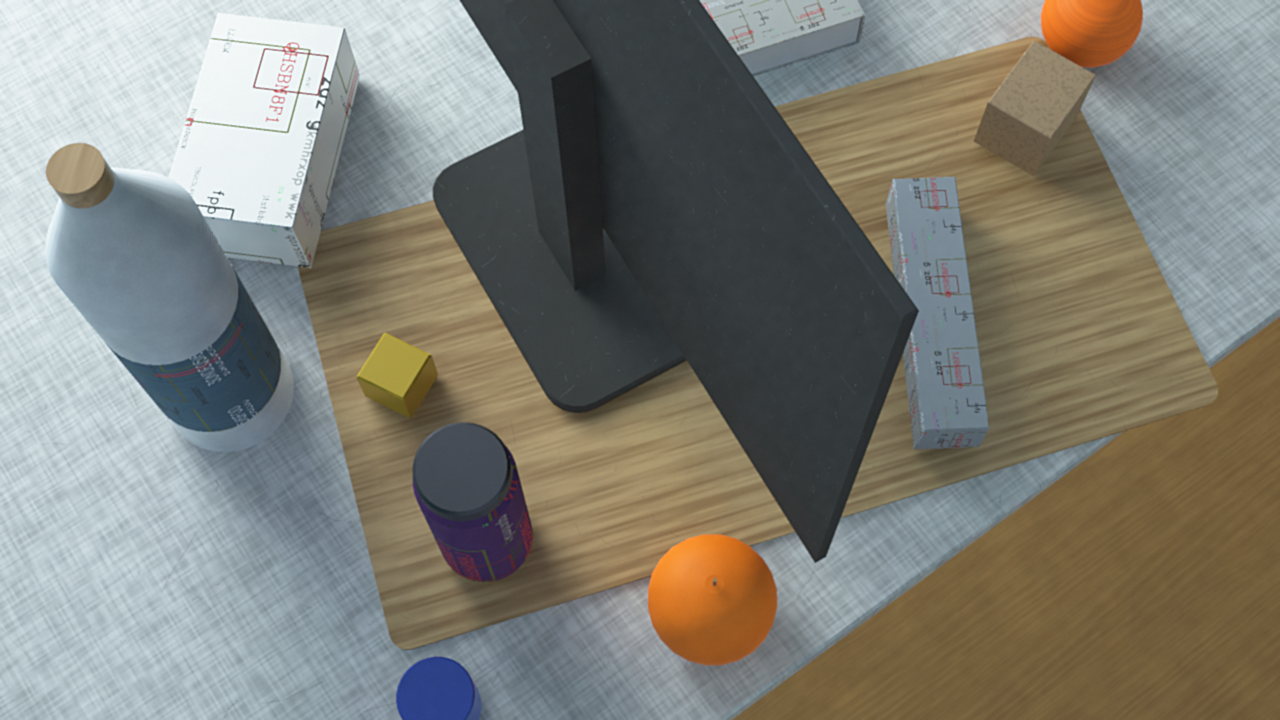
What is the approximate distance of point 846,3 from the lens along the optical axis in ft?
3.762

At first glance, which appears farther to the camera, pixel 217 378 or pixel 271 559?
pixel 271 559

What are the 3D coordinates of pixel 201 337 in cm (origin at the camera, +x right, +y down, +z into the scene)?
(-25.8, -1.3, 89.8)

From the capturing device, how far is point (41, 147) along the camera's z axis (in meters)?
1.146

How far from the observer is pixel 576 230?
1002 millimetres

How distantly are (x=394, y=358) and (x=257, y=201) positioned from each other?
14.7 centimetres

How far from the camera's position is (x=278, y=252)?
3.557 feet

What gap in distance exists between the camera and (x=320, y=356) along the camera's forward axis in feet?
3.525

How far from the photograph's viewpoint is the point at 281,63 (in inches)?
43.15

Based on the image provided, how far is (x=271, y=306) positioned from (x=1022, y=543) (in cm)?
106.7

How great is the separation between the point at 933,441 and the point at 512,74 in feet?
1.254

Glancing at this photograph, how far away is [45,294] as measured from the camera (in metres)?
1.099

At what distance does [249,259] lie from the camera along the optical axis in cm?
110.2

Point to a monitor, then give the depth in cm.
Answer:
[690,234], 83.1 cm

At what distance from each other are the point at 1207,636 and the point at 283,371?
1.218 metres

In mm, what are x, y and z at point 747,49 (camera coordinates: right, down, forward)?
(80, -230, 1131)

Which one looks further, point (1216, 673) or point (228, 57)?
point (1216, 673)

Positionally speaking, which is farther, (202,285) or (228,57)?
(228,57)
